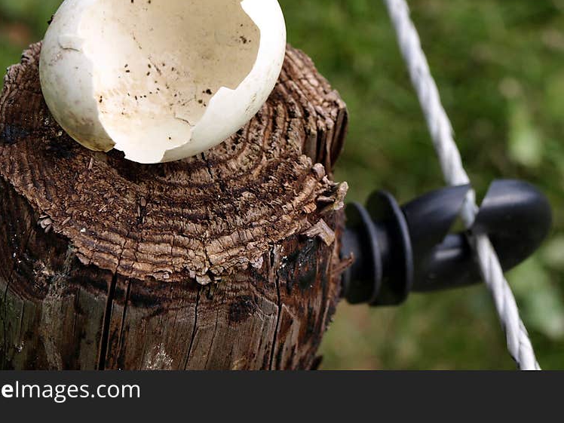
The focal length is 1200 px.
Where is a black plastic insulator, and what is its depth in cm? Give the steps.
Pixel: (430, 243)
Edges: (344, 271), (550, 209)
Span in the image = sqrt((550 - 344)^2 + (271 - 209)^2) = 215 px
True span ≈ 6.4 cm
Depth = focal length * true span / span in the image = 1200 * 6.4 / 215 = 35.7 cm
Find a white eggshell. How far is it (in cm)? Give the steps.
Pixel: (161, 53)
Edges: (44, 96), (279, 10)
Span in the image = sqrt((279 - 44)^2 + (96 - 10)^2) = 250 px
True span ≈ 6.8 cm
Depth = focal length * true span / span in the image = 1200 * 6.8 / 250 = 32.6 cm
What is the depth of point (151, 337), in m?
0.297
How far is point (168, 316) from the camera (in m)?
0.294
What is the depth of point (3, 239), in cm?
30.3
